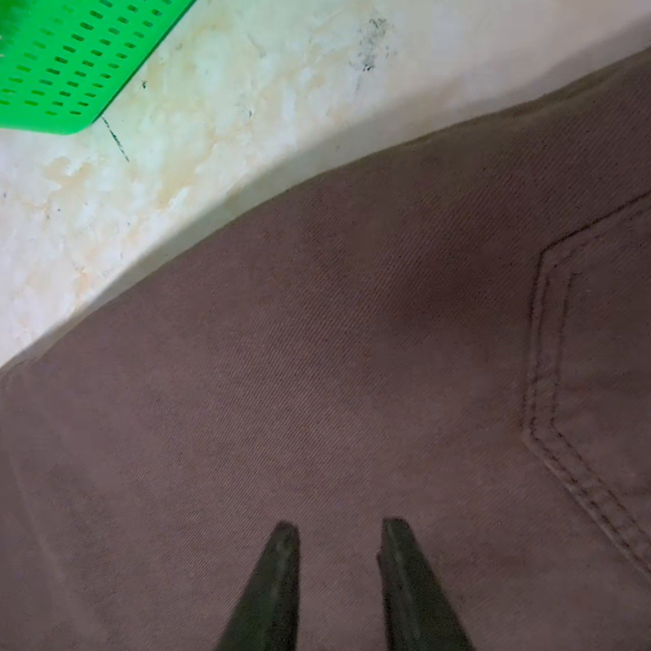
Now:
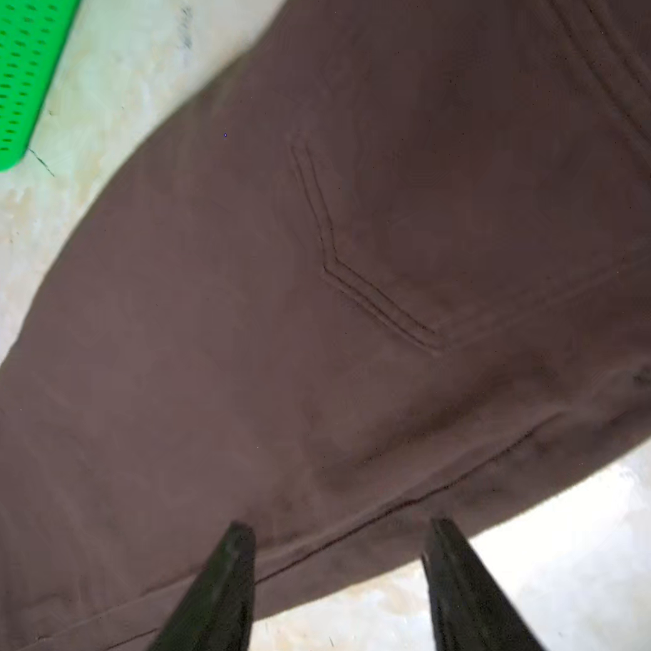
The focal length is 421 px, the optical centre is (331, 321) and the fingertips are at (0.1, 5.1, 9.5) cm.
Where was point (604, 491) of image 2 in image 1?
out of view
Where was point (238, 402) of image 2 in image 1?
[330, 537]
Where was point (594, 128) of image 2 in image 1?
out of view
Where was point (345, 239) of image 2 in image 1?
[576, 406]
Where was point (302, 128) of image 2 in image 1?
[578, 256]
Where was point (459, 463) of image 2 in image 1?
out of view
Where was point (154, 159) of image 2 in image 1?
[318, 216]
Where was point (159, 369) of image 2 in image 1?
[222, 452]
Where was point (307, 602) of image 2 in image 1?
out of view
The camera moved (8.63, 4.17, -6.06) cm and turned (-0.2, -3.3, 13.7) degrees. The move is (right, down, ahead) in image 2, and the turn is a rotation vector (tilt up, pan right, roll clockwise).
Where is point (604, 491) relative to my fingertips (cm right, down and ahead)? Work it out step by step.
Match in image 1: out of view, so can't triangulate
Depth by eye ≈ 17.0 cm
Right of the camera ≈ 11.0 cm
Down from the camera ≈ 6.4 cm
From the fingertips = (right, down, depth) - fingertips = (11.0, 6.4, 17.0) - (0.1, 5.1, 9.5) = (10.9, 1.3, 7.5) cm
Would the fingertips close on that exact spot? no
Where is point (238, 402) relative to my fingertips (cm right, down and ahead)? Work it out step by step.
Match in image 1: (330, 537)
Lens distortion: small
Without the rotation = (330, 537) rotated by (0.2, 3.3, -13.7) degrees = (405, 527)
Disparity in x = 405 - 238 = 167 px
Pixels from centre = 405 - 331 = 74 px
Depth = (focal length · move right - pixels from centre · move ahead) / disparity = (421 · 8.63 - 74 · (-6.06)) / 167 = (3633.23 - (-448.44)) / 167 = 4081.67 / 167 = 24.4 cm
Right of the camera ≈ -5.4 cm
Down from the camera ≈ 4.4 cm
From the fingertips = (right, down, depth) - fingertips = (-5.4, 4.4, 24.4) - (0.1, 5.1, 9.5) = (-5.5, -0.7, 14.9) cm
Would the fingertips close on that exact spot? no
